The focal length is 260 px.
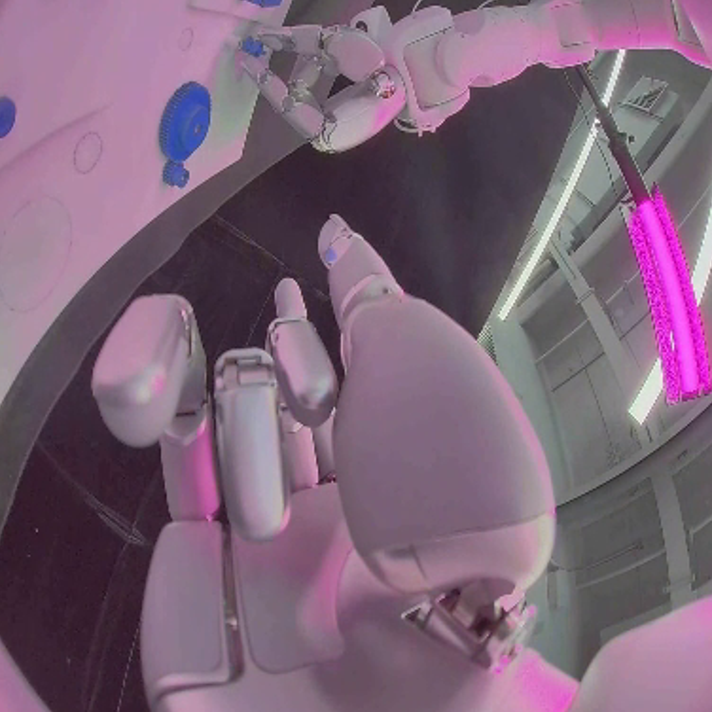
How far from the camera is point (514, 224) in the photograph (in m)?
0.960

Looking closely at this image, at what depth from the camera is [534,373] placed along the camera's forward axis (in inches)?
89.01

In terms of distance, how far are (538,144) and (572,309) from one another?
6.708ft

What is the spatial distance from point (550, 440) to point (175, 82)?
2.724 meters

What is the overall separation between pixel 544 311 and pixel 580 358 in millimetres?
676

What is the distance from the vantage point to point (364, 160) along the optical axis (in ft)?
2.590

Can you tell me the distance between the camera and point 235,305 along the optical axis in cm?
82.8

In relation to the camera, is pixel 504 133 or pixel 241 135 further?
pixel 504 133

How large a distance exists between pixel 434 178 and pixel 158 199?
36.09 inches

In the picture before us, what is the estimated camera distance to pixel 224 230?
0.839m

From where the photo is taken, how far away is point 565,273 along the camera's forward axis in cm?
193.2

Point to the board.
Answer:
[31, 103]

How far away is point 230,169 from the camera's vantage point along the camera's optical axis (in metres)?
0.323

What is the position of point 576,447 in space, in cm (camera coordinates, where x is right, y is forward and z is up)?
(207.0, 183.1, -74.8)

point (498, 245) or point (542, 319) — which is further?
point (542, 319)

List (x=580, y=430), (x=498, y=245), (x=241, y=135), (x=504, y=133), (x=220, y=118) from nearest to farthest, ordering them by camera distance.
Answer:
(x=220, y=118), (x=241, y=135), (x=504, y=133), (x=498, y=245), (x=580, y=430)

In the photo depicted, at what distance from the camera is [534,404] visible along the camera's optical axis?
1.991 m

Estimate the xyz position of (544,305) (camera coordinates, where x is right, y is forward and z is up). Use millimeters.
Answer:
(2211, 2482, 431)
